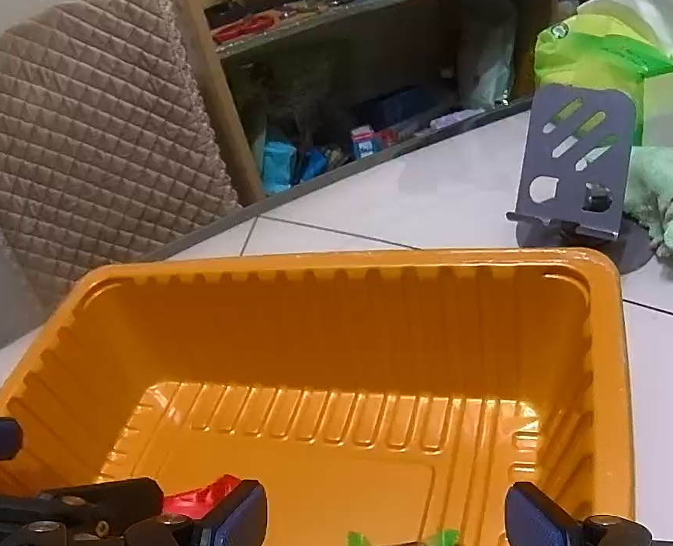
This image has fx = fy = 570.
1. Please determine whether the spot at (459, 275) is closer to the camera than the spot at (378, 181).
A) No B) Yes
B)
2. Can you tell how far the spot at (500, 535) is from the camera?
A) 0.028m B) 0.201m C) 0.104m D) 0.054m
B)
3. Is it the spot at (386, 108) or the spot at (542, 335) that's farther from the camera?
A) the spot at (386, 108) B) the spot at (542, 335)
A)
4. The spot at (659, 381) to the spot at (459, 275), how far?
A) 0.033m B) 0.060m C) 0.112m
C)
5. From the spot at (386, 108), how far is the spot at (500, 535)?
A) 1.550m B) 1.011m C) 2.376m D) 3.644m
B)
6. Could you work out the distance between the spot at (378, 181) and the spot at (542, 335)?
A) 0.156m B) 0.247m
B)
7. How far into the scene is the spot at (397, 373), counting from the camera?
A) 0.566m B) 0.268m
B)
